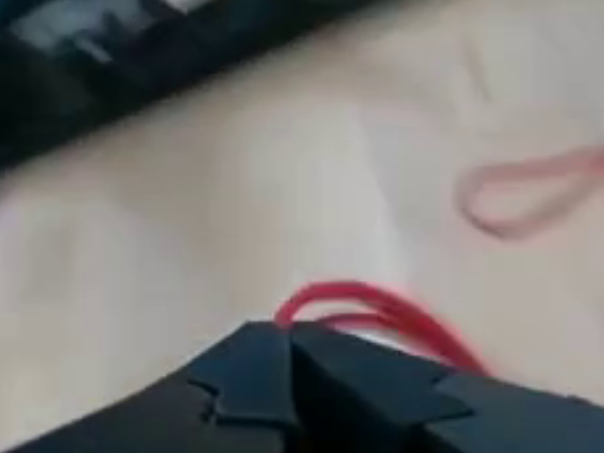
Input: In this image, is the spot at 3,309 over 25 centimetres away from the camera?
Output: yes
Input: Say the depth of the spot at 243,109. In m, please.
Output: 0.513 metres
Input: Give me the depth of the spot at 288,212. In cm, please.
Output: 44.8 centimetres
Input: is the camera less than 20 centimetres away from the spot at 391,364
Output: yes
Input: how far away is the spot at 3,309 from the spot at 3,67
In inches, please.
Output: 8.5 inches
